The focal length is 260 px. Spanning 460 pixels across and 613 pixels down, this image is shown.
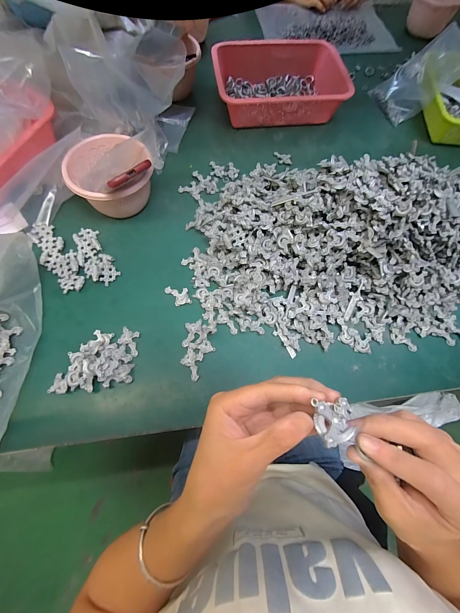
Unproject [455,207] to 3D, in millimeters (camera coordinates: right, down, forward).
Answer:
(351, -154, 410)

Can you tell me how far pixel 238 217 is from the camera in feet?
1.52

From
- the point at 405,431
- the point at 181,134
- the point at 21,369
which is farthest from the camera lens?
the point at 181,134

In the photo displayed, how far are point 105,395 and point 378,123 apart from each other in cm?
88.5

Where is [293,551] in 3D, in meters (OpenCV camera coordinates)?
(0.052, 0.203, 0.218)

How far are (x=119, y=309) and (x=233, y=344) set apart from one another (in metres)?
0.20

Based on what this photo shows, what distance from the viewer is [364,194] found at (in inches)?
15.38

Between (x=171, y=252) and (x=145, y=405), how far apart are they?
0.27 m

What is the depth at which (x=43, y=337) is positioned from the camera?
0.42 metres

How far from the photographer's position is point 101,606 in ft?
0.81

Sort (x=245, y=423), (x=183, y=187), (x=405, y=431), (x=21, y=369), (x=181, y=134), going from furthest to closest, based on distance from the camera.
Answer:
1. (x=181, y=134)
2. (x=183, y=187)
3. (x=21, y=369)
4. (x=245, y=423)
5. (x=405, y=431)

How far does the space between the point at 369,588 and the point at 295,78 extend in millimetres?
965

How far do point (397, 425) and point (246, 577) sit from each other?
161 mm

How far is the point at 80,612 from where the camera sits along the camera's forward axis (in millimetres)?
249

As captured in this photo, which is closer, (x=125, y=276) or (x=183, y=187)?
(x=125, y=276)

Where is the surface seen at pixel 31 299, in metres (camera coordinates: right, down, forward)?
(-0.321, -0.010, 0.426)

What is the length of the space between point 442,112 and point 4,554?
6.066 feet

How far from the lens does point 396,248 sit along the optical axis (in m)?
0.43

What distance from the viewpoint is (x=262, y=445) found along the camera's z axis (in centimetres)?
17.2

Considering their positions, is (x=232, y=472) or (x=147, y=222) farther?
(x=147, y=222)

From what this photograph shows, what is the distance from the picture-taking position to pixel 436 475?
5.77 inches

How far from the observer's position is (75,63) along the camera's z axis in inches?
14.73

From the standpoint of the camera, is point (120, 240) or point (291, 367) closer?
point (291, 367)
